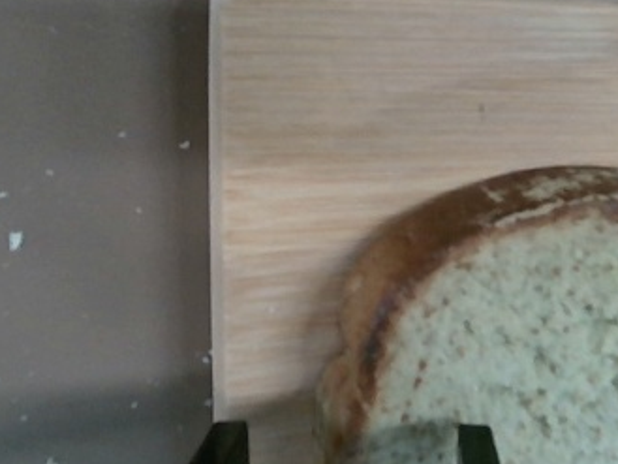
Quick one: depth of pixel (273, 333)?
0.161 meters
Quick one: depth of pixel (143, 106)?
0.149 meters
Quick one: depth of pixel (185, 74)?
0.148 meters
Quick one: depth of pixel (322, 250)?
0.155 meters
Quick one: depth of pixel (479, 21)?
0.143 meters
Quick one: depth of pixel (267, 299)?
0.157 meters
